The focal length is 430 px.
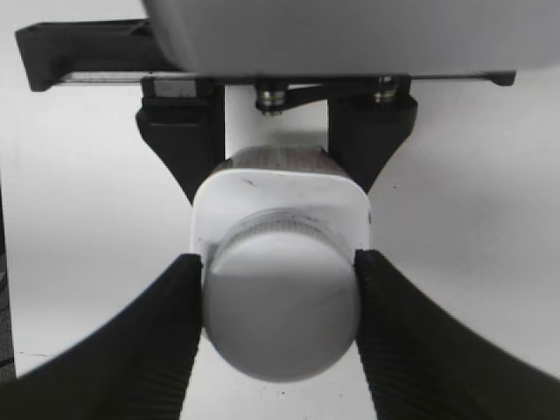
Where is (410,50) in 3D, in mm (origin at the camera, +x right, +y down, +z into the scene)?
(20, -22, 66)

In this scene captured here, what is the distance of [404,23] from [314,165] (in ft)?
0.261

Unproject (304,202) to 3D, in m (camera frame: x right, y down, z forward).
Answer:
(0.007, 0.003, 0.128)

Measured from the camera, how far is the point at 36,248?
0.237 metres

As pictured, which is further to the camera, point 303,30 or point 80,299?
point 80,299

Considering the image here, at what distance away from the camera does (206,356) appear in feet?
0.803

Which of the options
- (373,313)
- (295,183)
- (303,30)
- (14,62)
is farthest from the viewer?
(14,62)

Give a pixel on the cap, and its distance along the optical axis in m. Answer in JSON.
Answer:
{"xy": [280, 298], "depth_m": 0.103}

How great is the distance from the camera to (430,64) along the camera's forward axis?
0.223 feet

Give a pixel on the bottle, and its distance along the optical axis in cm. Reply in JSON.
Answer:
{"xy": [280, 195], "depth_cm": 12.8}

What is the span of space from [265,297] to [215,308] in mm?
13

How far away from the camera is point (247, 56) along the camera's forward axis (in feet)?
0.216

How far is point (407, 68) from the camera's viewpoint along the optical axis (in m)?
0.068

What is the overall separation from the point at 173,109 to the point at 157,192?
3.71 inches

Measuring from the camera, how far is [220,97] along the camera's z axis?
0.539 ft

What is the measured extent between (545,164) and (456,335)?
17.6 centimetres

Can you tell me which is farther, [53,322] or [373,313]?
[53,322]

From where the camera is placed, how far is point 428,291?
23.3cm

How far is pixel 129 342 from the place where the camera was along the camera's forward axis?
0.076 metres
